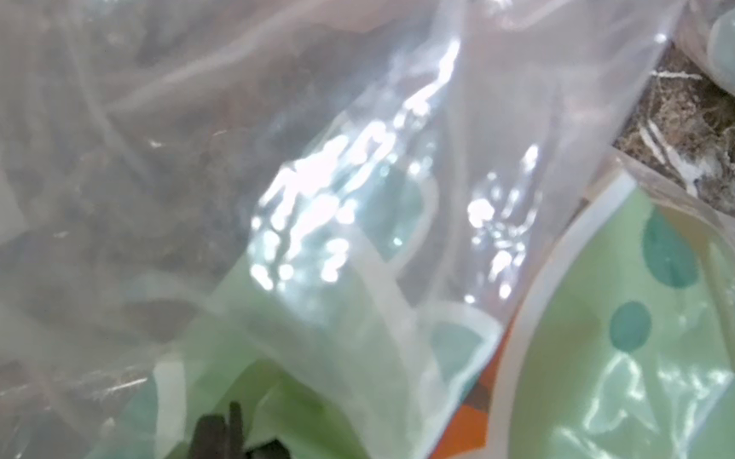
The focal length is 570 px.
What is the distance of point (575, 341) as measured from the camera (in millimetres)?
137

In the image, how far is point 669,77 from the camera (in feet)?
0.836

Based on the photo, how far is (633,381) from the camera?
142 mm

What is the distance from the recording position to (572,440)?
134 mm

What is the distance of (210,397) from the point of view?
0.102 m

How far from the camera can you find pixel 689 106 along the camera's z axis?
259 millimetres

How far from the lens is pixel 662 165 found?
25.1cm
